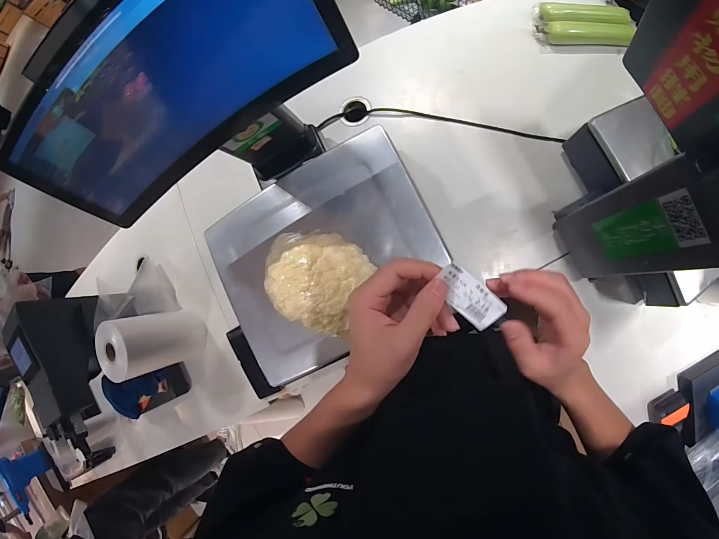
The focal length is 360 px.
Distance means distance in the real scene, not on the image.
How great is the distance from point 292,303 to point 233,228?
8.66 inches

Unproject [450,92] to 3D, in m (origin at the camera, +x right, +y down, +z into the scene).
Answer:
(0.167, -0.351, 0.634)

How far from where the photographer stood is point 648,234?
298 mm

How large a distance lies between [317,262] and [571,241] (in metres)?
0.43

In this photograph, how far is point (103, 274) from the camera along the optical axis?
76.6 cm

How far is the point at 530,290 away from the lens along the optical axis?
0.835 ft

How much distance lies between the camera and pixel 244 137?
504mm

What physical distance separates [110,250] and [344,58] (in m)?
0.78

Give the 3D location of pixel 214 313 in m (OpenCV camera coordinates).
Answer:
(-0.326, 0.093, 0.753)

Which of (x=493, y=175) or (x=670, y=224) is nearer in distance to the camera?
(x=670, y=224)

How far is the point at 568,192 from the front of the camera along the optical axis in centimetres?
58.1

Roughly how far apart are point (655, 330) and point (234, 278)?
0.81m

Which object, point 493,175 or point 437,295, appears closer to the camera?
point 437,295

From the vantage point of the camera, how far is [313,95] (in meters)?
0.69

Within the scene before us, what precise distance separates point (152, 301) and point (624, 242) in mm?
859

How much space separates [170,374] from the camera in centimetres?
70.9

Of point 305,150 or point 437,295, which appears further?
point 305,150

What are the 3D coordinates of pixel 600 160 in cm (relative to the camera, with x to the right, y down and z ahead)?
(37.7, -18.2, 46.4)

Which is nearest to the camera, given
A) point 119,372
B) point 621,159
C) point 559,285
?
point 559,285

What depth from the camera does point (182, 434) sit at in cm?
79.3

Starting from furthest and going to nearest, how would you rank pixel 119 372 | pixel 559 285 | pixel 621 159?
pixel 119 372
pixel 621 159
pixel 559 285

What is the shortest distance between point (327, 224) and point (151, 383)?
543 mm

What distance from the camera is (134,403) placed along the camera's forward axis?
663 mm
